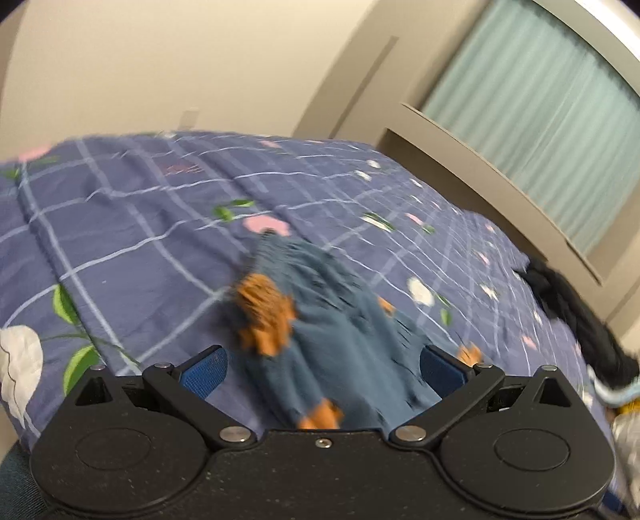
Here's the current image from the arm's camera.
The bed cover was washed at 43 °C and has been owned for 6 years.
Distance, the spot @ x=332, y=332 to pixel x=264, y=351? 46 mm
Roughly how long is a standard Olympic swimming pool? 50 metres
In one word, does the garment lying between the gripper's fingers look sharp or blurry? Blurry
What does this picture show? A black two-fingered gripper is held over a crumpled blue and orange garment on a bed with a patterned purple-blue cover.
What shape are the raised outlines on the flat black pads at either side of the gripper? Round, like circles
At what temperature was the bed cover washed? The bed cover was washed at 43 °C.
